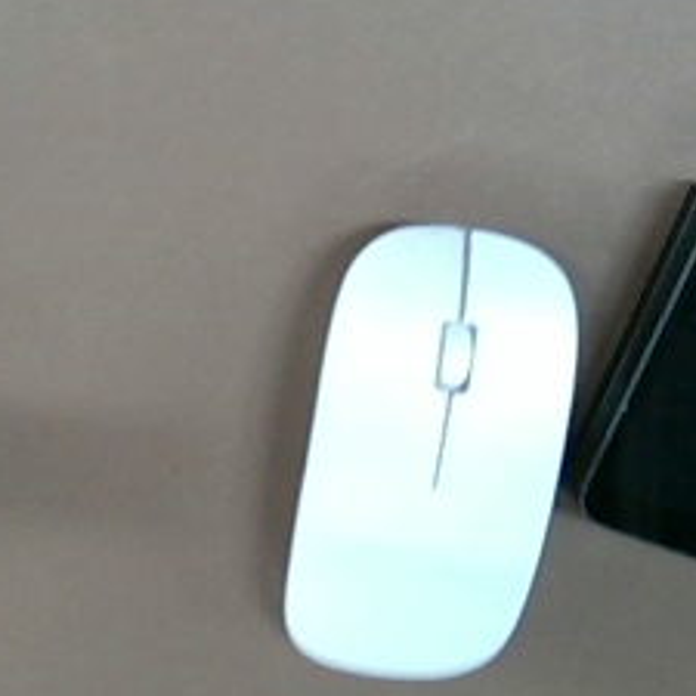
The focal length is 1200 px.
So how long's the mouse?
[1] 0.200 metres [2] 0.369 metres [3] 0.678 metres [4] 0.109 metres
[4]

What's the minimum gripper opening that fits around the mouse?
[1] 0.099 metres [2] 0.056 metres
[2]

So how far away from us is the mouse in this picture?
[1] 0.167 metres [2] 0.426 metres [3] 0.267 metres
[3]

